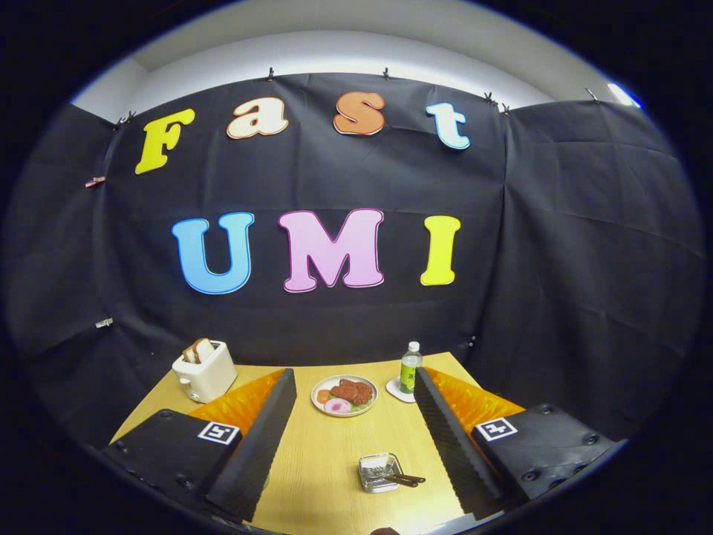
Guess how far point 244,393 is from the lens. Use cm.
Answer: 9.9 cm
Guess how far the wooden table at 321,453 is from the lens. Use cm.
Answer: 41.0 cm
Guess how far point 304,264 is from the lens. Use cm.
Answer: 78.0 cm
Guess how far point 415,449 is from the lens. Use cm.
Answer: 40.4 cm
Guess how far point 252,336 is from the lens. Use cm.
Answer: 81.4 cm
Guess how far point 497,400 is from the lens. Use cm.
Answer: 8.3 cm
